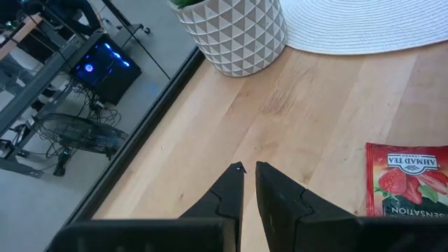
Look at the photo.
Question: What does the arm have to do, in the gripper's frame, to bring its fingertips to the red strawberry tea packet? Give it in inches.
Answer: 5.5 inches to the right, 1.6 inches down, 2.7 inches forward

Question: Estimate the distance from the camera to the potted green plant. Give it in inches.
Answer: 10.7 inches

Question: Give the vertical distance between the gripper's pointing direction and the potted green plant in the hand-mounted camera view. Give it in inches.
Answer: 3.0 inches up

